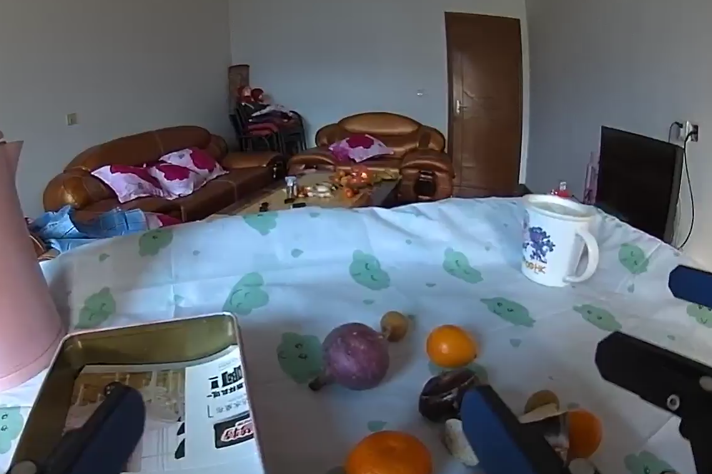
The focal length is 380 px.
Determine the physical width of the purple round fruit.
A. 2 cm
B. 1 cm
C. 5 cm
C
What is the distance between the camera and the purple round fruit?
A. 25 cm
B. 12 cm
A
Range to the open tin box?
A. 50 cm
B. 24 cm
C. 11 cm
B
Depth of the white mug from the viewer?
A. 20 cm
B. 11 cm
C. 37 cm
C
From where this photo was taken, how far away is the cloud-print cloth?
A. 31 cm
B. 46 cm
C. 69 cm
B
